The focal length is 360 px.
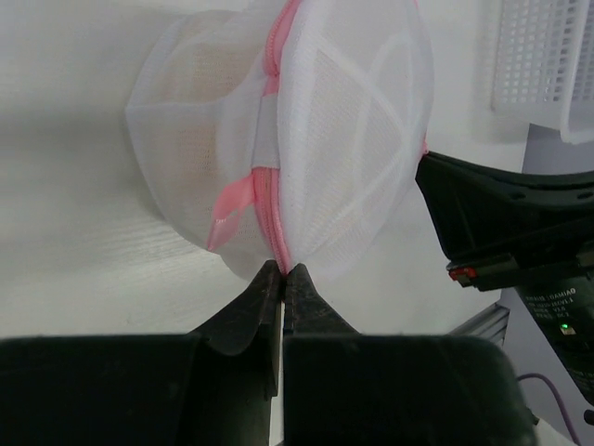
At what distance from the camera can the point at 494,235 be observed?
22.9 cm

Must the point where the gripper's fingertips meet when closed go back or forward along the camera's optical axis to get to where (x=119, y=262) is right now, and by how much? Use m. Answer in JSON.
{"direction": "forward", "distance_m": 0.089}

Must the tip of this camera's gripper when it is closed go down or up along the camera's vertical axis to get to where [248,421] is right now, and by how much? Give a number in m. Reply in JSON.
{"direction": "down", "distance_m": 0.018}

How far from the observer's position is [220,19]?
0.233 m

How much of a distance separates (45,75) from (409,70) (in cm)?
18.9

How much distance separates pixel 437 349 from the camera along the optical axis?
33mm

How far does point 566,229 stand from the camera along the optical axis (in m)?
0.194

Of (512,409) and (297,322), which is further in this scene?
(297,322)

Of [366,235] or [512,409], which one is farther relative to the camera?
[366,235]

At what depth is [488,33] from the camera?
472 millimetres

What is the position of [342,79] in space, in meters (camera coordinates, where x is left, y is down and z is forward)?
(-0.016, -0.054, 0.132)

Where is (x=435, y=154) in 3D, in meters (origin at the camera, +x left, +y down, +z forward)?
(-0.098, -0.053, 0.260)

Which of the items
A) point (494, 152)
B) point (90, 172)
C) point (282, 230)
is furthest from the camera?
point (494, 152)

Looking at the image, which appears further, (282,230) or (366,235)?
(366,235)

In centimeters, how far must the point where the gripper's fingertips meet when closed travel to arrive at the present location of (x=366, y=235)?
4.4

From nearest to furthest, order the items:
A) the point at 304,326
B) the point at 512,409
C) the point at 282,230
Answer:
the point at 512,409, the point at 304,326, the point at 282,230

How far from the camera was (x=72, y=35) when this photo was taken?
0.196 meters

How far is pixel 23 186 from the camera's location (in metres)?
0.197

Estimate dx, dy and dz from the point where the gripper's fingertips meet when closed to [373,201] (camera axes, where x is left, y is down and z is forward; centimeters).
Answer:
(-4.0, -2.9, 1.6)

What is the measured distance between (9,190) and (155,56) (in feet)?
0.367

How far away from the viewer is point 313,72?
12.2cm

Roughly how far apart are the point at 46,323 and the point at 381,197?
0.693ft

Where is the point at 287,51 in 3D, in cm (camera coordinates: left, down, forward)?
(0.4, -5.7, 11.7)

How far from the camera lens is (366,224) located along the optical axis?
167 mm

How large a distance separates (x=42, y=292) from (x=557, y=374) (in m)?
0.834

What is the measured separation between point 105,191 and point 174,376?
8.79 inches

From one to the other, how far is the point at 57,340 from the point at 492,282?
24.8cm
